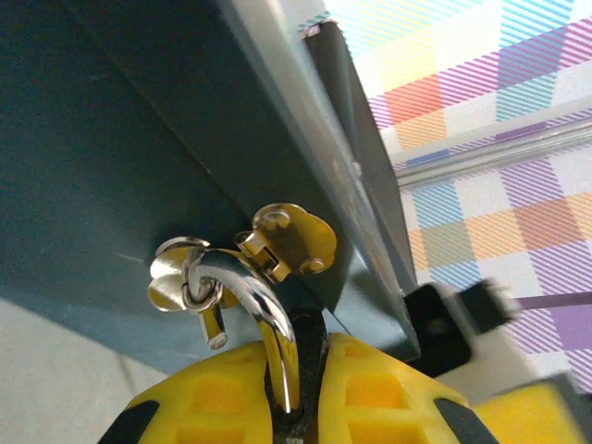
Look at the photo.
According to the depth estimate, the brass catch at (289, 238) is 80 millimeters from the camera.
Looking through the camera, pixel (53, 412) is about 102 millimeters away.
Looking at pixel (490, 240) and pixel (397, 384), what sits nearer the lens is pixel (397, 384).
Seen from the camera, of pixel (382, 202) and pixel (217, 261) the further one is pixel (382, 202).
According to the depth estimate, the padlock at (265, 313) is 66 millimeters from the camera.
